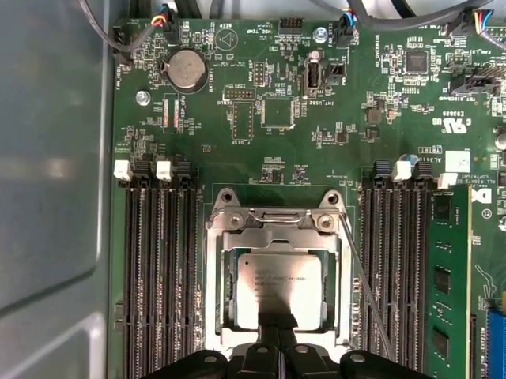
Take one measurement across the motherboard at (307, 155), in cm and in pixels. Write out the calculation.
Actual span ≈ 16.6 cm
Edges: (307, 20), (307, 338)
Span in the image = 338 - 20 = 318 px
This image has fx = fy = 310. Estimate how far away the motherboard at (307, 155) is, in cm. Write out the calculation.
Depth = focal length · actual span / span in the image = 310 · 16.6 / 318 = 16.2 cm
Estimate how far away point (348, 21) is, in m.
0.15
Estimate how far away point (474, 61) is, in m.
0.17
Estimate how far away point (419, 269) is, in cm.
16.1
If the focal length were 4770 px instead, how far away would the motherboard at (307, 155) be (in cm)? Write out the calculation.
Depth = focal length · actual span / span in the image = 4770 · 16.6 / 318 = 249.0 cm
